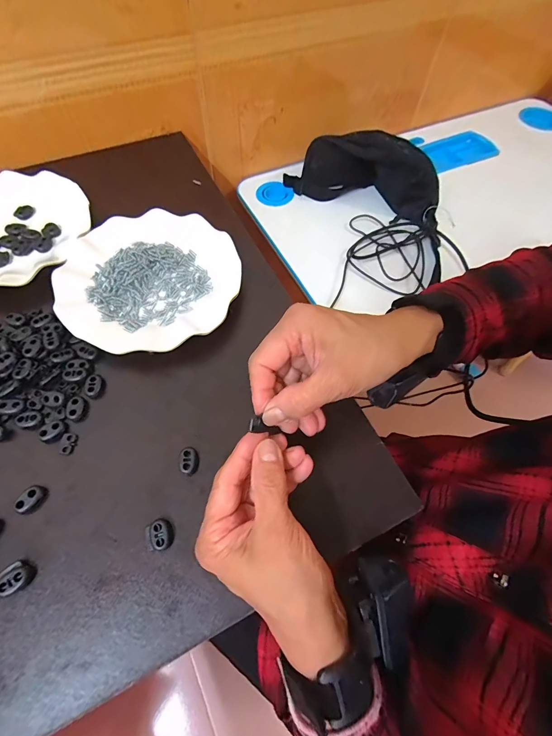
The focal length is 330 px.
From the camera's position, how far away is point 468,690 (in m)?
0.19

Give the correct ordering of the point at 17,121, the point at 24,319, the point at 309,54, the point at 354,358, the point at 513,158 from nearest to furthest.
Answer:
the point at 354,358 → the point at 24,319 → the point at 17,121 → the point at 309,54 → the point at 513,158

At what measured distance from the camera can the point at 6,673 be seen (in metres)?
0.21

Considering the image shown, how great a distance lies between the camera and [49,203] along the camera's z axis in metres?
0.41

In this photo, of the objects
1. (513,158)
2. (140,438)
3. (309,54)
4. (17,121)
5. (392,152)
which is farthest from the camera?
(513,158)

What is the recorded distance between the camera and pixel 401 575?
215 mm

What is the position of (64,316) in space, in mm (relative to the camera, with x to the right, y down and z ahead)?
(-203, -49, 316)

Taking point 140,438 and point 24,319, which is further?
point 24,319

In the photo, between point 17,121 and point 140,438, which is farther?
point 17,121

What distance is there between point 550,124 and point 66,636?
1.26 metres

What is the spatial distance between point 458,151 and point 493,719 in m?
0.87

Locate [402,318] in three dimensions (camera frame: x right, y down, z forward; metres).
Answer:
(0.089, -0.035, 0.232)

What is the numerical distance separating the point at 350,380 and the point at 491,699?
0.19m

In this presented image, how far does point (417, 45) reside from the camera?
651 mm

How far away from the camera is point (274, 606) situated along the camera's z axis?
0.18m

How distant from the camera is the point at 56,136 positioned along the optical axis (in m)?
0.46

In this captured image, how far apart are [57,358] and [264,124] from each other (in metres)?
0.54

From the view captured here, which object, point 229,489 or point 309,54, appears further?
point 309,54

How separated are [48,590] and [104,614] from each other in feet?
0.15

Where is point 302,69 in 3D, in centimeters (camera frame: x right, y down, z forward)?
(4.9, -56.3, 62.3)

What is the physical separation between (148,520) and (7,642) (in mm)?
109

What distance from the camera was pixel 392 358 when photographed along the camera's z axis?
0.21 m

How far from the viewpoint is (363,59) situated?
0.62m
